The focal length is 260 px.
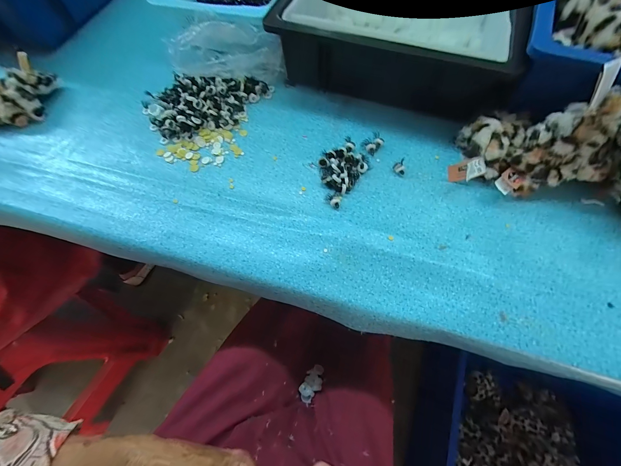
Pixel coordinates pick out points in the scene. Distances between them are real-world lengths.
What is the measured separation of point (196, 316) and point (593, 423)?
1275mm

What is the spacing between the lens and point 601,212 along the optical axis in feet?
1.009

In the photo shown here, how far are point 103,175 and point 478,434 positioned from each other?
3.682 ft

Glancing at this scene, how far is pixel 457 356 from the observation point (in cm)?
67.2

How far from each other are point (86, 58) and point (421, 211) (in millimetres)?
598

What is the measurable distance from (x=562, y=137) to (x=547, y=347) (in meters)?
0.209

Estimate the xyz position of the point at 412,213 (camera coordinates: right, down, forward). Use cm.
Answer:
(12.2, -2.4, 31.6)

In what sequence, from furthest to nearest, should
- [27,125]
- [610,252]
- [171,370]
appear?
[171,370] > [27,125] > [610,252]

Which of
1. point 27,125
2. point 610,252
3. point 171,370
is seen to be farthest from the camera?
point 171,370

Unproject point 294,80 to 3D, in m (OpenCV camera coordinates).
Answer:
(-0.024, -0.235, 0.405)

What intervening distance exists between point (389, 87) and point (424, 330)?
1.080ft

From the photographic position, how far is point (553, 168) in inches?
11.46

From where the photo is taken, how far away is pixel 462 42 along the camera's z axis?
0.406 m

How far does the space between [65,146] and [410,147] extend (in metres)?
0.485

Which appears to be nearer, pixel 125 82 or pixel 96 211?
pixel 96 211

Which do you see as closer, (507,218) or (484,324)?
(484,324)

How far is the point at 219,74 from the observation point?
39.3 centimetres

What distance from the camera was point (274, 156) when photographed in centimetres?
35.7

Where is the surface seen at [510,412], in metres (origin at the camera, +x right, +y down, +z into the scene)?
(0.606, 0.542, 0.796)

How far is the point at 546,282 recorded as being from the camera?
27.5cm

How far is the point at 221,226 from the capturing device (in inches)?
12.49

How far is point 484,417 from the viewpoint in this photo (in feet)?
2.629

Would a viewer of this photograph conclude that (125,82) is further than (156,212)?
Yes
